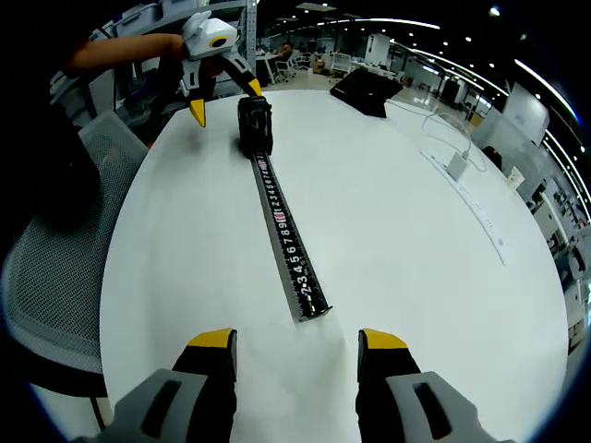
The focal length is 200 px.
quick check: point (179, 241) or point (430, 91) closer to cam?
Point (179, 241).
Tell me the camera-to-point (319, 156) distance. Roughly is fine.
~28 centimetres.
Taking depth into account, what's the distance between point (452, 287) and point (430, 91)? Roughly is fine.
~581 centimetres.
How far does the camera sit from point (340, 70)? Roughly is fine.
~328 centimetres.
